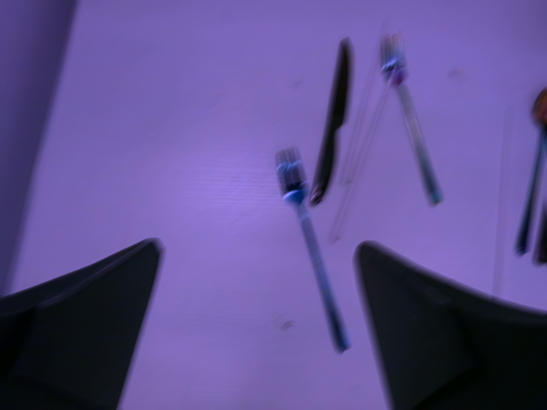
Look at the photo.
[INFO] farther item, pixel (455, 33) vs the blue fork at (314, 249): Pixel (455, 33).
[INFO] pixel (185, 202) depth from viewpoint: 363 millimeters.
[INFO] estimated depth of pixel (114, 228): 356 millimeters.
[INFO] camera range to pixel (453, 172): 372 millimeters.
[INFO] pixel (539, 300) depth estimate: 340 millimeters.
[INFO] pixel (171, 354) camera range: 327 millimeters.
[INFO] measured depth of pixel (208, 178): 369 millimeters.
